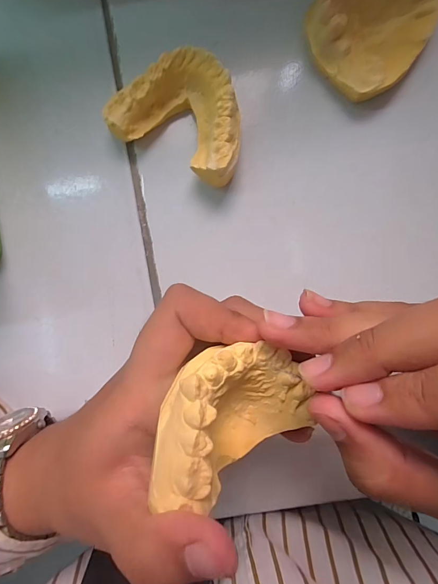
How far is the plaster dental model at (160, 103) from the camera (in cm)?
17.3
